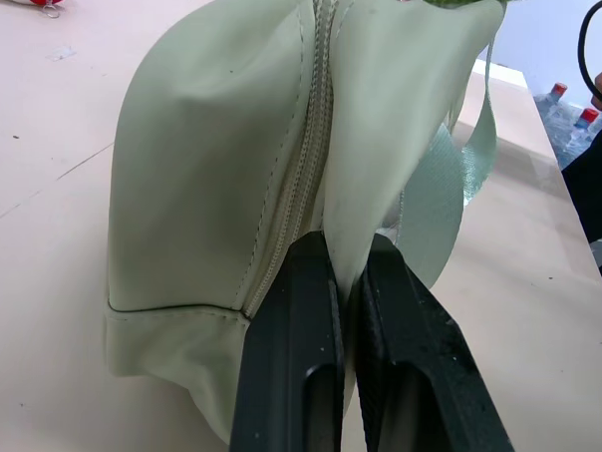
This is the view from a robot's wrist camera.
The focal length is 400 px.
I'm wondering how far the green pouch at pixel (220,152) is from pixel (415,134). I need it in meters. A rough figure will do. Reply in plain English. Measured in 3D, the distance from pixel (415,134) to the green pouch at pixel (220,152) is 0.04 meters.
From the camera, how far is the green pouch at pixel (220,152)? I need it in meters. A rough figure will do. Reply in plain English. The distance from the camera to the green pouch at pixel (220,152) is 0.09 meters.
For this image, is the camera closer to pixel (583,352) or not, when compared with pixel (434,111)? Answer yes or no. no
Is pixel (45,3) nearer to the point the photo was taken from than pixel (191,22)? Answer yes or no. no
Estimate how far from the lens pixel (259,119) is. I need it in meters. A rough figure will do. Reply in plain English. The range from the camera to pixel (259,119) is 0.09 meters.
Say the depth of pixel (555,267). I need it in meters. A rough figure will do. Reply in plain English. The camera sees pixel (555,267) at a depth of 0.30 meters.
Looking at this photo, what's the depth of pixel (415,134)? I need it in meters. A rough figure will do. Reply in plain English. In this image, the depth of pixel (415,134) is roughly 0.08 meters.
